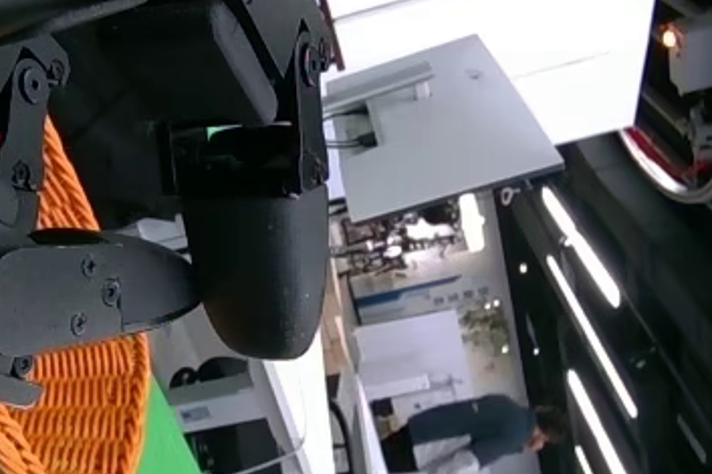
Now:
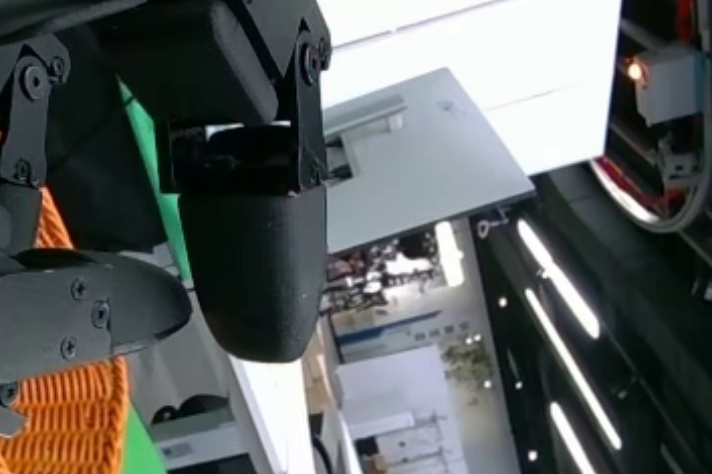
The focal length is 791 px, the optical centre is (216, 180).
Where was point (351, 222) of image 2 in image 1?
[373, 193]
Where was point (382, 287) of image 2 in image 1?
[402, 251]
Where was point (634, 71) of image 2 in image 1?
[668, 38]
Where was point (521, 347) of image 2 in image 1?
[540, 314]
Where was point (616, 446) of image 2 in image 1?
[631, 414]
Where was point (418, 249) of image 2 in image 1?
[440, 215]
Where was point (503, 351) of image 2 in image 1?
[521, 317]
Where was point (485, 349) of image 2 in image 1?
[503, 315]
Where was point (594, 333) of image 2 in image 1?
[614, 302]
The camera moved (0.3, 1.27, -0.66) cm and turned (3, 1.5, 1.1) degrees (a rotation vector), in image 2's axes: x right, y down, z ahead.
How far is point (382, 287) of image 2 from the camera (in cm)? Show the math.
Match in image 1: (402, 251)
Lens distortion: small
Without the rotation = (402, 251) rotated by (-3, -1.5, -1.1) degrees = (383, 289)
Shift in y = 289 - 287 = 2 px, too small to triangulate
Depth by eye ≈ 475.8 cm
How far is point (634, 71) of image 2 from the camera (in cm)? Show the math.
Match in image 1: (668, 38)
Lens distortion: small
Without the rotation = (668, 38) rotated by (-3, -1.5, -1.1) degrees = (635, 74)
Shift in y = 74 - 71 = 3 px, too small to triangulate
Depth by eye ≈ 378.9 cm
